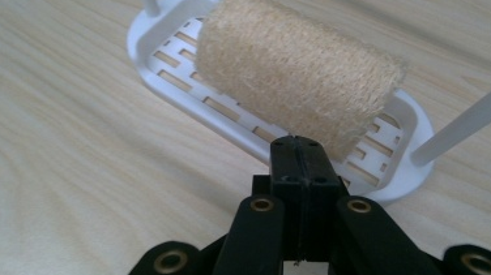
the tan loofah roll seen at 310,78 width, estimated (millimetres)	44
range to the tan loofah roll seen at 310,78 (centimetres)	10.6
